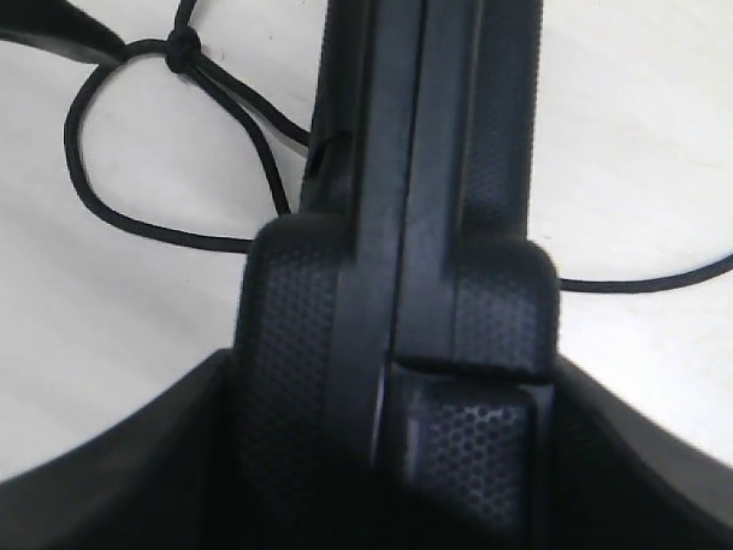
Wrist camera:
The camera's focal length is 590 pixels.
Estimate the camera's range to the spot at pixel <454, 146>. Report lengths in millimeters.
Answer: 105
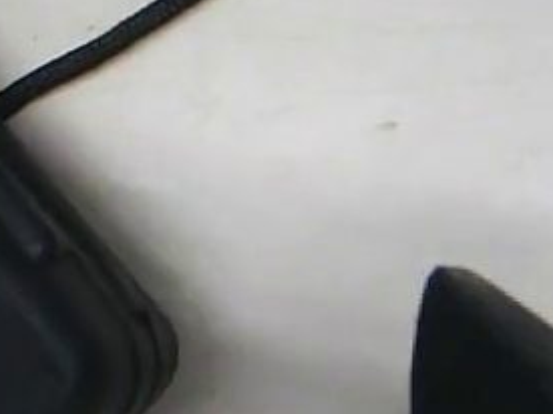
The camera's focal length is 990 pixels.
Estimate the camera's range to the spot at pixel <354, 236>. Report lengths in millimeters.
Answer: 252
